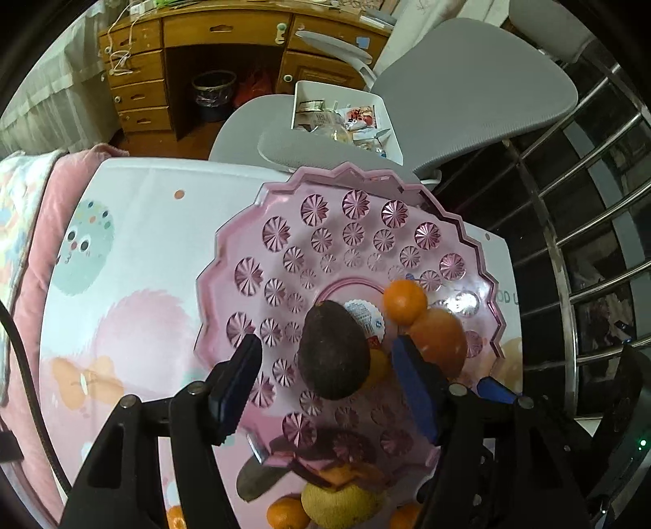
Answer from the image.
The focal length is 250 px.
Prompt: Looking at this photo, what's the depth of the point at (439,342), in inches?
Response: ~7.0 inches

Prompt: Compare the depth of the grey chair at (468,92) and the small orange at (405,301). Which is farther?
Response: the grey chair

Prompt: Would you say the spot at pixel (223,291) sits under 3 inches away from the camera? Answer yes or no.
Response: no

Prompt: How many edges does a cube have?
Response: Twelve

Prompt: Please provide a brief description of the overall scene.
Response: A black gripper reaches over a table with a pastel cartoon-patterned surface, where a translucent pink scalloped tray and several pieces of fruit are arranged. Behind the table are a grey chair holding a white container of small items and a wooden desk with drawers. A metal rack stands on the right, and pink fabric is visible on the left.

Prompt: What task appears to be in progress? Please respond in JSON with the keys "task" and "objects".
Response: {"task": "handling fruit on and around a tray with a gripper", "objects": ["fruit", "pink tray", "gripper"]}

Prompt: Find the distance between the dark avocado at (333,350) and the camera. Report lengths in inches.
Response: ~6.7 inches

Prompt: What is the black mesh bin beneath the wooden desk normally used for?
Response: Holding rubbish

